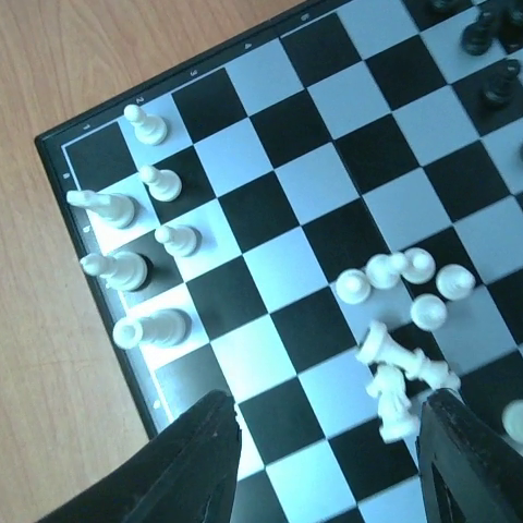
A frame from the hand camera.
Which one is the hand closer to, the white pawn at [149, 125] or the white rook at [161, 329]? Answer in a sentence.

The white rook is nearest.

What left-right and up-down translation of the end effector aligns it with the board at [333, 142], leaving depth alone? Answer in a sentence.

Slide 0.1 inches right and 1.3 inches up.

Is the gripper going to be short of the board even after moving 12 inches in the direction it points? Yes or no?

no

